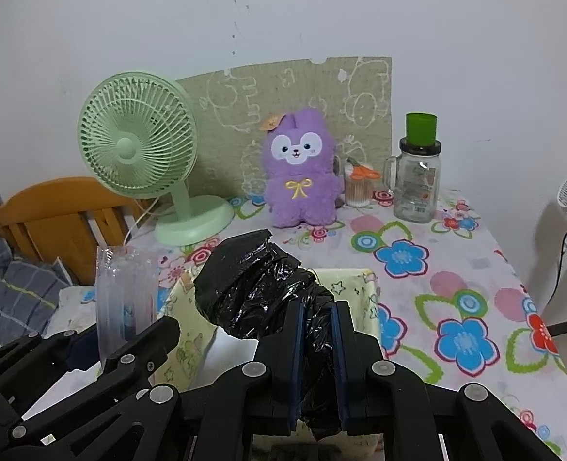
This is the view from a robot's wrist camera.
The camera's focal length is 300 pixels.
What's the depth of point (381, 164) in this frame? Roughly is fine. Tell me briefly.
Answer: About 23 inches.
which is nearer, point (123, 50) or point (355, 362)
Tell me briefly.
Answer: Point (355, 362) is closest.
How far is point (537, 93) from me, looking through this camera? Roughly is fine. Tell me briefly.
Answer: About 17 inches from the camera.
Point (500, 136) is how far from the camera? Roughly is fine. Tell me briefly.
Answer: Maybe 20 inches.
Tell me which of point (393, 237) and point (509, 357) is more distant from the lens. Tell me briefly.
Answer: point (393, 237)
What is the true 3D distance from point (509, 357) to point (123, 50)? Roughly is fine. Tell me briefly.
Answer: approx 34 inches
